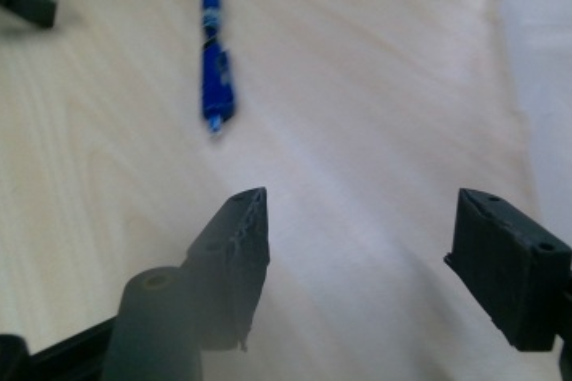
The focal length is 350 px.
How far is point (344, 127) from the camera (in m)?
0.162
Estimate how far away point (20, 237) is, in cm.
13.6
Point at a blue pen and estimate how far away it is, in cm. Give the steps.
Position in the image: (219, 92)
Opposite edges: (203, 66), (228, 66)
Size in pixels = 228 - 203 = 25 px
True size ≈ 1.2 cm
Depth = focal length × true size / size in pixels = 350 × 1.2 / 25 = 16.8 cm
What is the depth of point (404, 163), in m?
0.151
